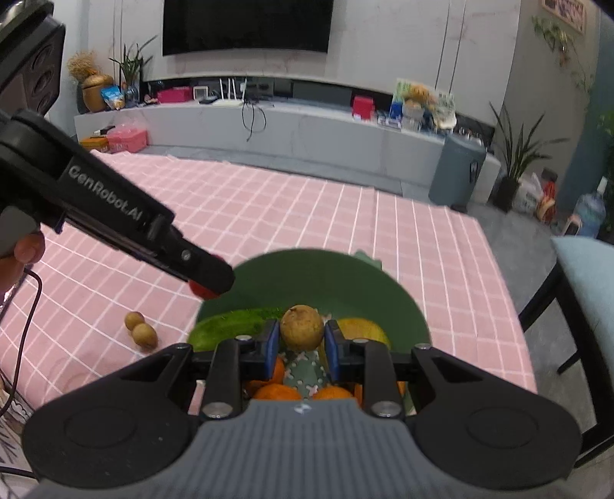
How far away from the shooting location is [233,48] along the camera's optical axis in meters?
1.407

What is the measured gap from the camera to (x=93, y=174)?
8.1 cm

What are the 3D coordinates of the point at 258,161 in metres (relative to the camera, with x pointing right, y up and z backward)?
(-0.272, 0.565, -1.615)

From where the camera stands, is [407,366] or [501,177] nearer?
[407,366]

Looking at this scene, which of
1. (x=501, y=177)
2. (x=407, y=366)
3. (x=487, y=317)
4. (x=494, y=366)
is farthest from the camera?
(x=501, y=177)

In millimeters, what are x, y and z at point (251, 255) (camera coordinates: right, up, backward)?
(-72, 2, -386)

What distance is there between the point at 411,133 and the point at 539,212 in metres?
1.128

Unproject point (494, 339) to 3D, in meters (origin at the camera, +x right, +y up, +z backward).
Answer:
(0.246, -0.108, -0.303)

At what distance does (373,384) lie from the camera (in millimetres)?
66

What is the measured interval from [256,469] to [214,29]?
6.666 feet

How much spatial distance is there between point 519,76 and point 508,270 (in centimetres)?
124.6

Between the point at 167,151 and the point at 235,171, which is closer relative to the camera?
the point at 235,171

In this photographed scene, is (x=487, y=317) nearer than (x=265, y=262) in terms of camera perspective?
No

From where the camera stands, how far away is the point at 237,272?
0.254m

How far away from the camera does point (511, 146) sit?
4.374 feet

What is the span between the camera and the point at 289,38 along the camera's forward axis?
132.1 centimetres

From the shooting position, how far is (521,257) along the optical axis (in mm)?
1200

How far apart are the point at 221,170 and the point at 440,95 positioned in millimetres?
1508

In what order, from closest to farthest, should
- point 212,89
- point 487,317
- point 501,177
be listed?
1. point 487,317
2. point 501,177
3. point 212,89

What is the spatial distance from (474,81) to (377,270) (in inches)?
69.31

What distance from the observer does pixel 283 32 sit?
4.261 ft

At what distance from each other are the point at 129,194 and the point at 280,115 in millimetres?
1612

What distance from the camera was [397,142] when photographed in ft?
4.786
